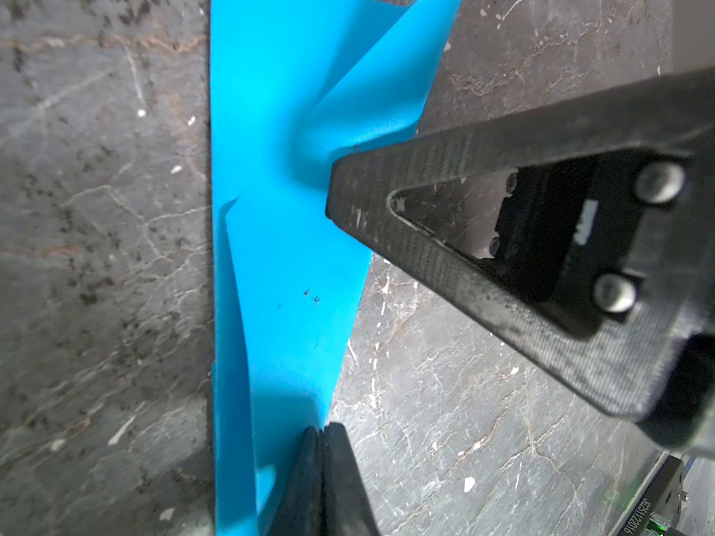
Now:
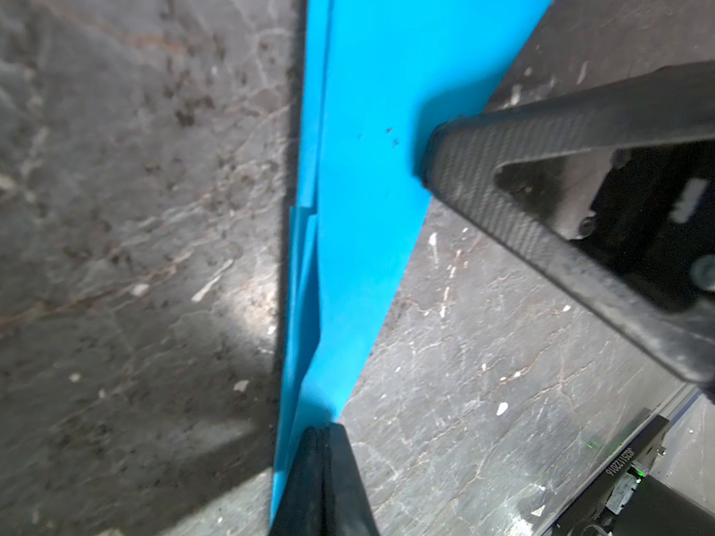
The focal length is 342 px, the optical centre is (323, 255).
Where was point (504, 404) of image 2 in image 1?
[470, 479]
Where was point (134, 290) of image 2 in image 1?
[52, 446]
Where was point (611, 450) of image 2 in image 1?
[624, 504]
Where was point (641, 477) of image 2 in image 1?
[663, 532]
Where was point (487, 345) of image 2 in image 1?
[432, 424]
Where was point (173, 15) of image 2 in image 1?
[72, 228]
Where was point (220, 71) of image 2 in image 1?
[117, 256]
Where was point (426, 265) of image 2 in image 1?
[345, 364]
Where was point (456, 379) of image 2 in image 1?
[405, 464]
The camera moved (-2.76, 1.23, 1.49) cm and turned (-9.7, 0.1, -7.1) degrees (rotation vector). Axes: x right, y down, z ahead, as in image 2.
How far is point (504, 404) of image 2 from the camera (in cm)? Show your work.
In image 1: (470, 479)
Lens distortion: small, but non-square pixels can throw off triangulation
Depth by eye ≈ 16.1 cm
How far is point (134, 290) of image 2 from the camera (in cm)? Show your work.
In image 1: (52, 446)
Lens distortion: small, but non-square pixels can throw off triangulation
Depth by eye ≈ 6.5 cm
